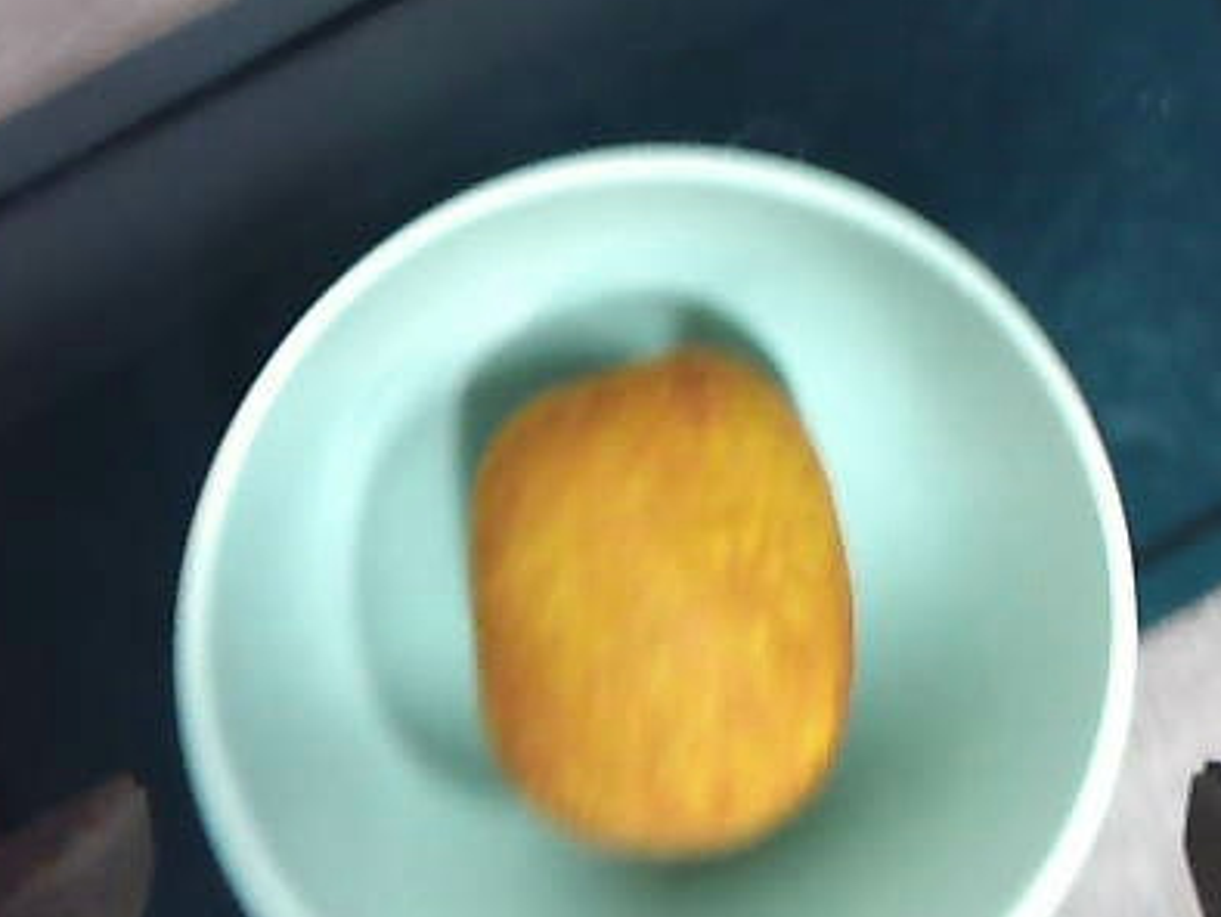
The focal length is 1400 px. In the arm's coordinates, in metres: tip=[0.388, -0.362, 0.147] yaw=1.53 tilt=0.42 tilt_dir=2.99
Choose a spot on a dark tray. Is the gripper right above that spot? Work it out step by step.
Dark tray: at (1117, 97)
Going straight down, the gripper lands at: (657, 723)
Gap right in the picture: about 0.078 m
Gap up in the picture: about 0.098 m
Picture right, in the arm's axes = (cos(yaw), sin(yaw)) = (cos(1.53), sin(1.53)) = (0.041, 0.999)
Picture up, in the arm's axes = (-sin(yaw), cos(yaw)) = (-0.999, 0.041)
Move = gap right * picture right + gap up * picture up = 0.078 * (0.041, 0.999) + 0.098 * (-0.999, 0.041) = (-0.095, 0.082) m
Target = tip + move = (0.388, -0.362) + (-0.095, 0.082) = (0.293, -0.280) m
Distance to move = sqrt((-0.095)^2 + 0.082^2) = 0.125 m
Lined up (within 0.02 m)? 0.125 >= 0.02, so no
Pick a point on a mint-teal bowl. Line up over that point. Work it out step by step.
Mint-teal bowl: at (1024, 751)
Going straight down, the gripper lands at: (657, 723)
Gap right in the picture: about 0.050 m
Gap up in the picture: about -0.005 m
Picture right, in the arm's axes = (cos(yaw), sin(yaw)) = (cos(1.53), sin(1.53)) = (0.041, 0.999)
Picture up, in the arm's axes = (-sin(yaw), cos(yaw)) = (-0.999, 0.041)
Move = gap right * picture right + gap up * picture up = 0.050 * (0.041, 0.999) + (-0.005) * (-0.999, 0.041) = (0.007, 0.050) m
Target = tip + move = (0.388, -0.362) + (0.007, 0.050) = (0.395, -0.312) m
Distance to move = sqrt(0.007^2 + 0.050^2) = 0.050 m
Lined up before moving (within 0.02 m)? 0.050 >= 0.02, so no
